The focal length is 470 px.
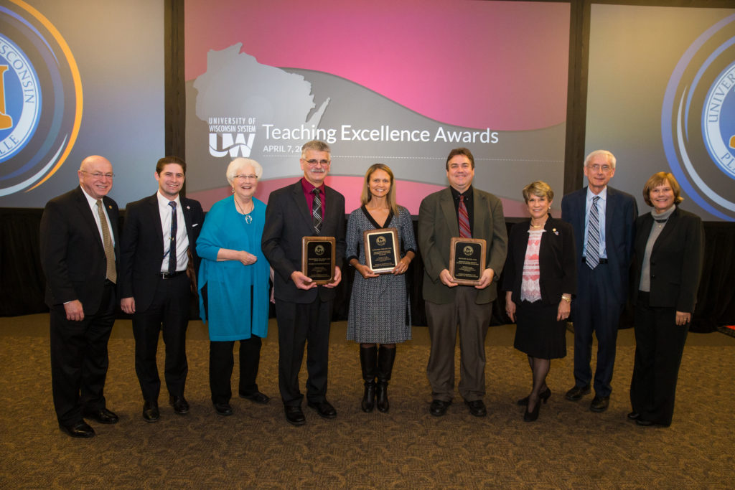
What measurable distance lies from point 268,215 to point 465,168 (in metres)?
1.37

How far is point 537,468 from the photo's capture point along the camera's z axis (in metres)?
2.62

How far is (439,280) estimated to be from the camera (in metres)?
3.23

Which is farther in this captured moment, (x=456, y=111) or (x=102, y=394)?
(x=456, y=111)

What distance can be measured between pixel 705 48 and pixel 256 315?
6.32 metres

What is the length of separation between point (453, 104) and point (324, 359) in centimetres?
375

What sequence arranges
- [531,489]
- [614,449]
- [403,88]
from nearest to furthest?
[531,489] < [614,449] < [403,88]

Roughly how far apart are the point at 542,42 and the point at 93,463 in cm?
598

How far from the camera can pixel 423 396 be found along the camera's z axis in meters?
3.68

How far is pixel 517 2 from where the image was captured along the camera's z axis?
5617mm

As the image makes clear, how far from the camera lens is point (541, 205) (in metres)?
3.07

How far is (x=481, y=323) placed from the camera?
3.26m

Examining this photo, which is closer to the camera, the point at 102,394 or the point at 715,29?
the point at 102,394

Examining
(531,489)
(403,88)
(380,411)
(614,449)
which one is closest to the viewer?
(531,489)

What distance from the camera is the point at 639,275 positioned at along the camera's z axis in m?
3.25

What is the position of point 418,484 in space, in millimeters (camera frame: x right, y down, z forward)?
(269, 1255, 2451)

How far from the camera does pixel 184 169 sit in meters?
3.21

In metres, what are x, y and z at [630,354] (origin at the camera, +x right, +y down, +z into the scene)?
(2.73, 1.14, 4.86)

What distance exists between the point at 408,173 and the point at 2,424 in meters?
4.47

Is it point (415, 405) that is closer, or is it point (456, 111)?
point (415, 405)

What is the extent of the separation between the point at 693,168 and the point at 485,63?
2.98 meters

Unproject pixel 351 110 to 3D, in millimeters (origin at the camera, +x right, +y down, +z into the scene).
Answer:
(-196, -1626, 5672)

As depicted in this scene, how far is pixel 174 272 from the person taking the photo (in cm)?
313
